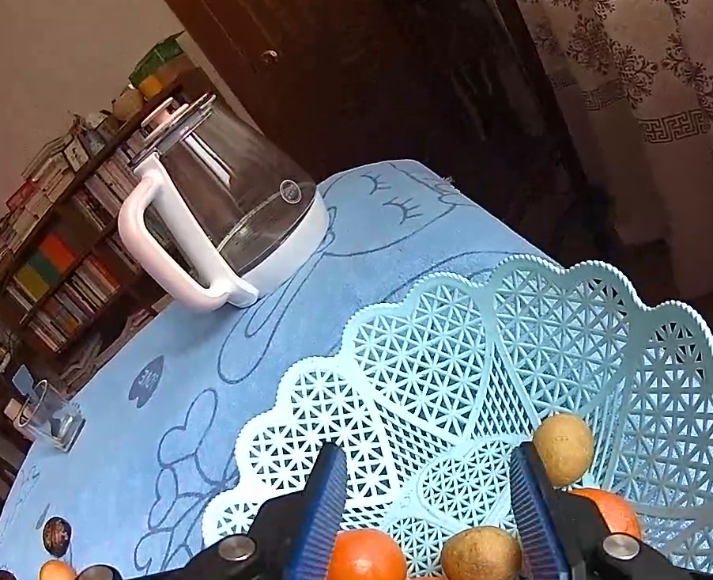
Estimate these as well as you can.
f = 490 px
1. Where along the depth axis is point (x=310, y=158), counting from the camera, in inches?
About 79.0 inches.
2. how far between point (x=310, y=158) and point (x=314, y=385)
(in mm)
They're about 1882 millimeters apart.
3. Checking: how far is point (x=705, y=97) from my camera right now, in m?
Roughly 0.481 meters from the viewpoint.
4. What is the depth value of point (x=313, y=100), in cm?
Around 188.4 centimeters.
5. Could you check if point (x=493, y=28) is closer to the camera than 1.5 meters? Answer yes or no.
yes
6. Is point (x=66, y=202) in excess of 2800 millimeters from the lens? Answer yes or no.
no
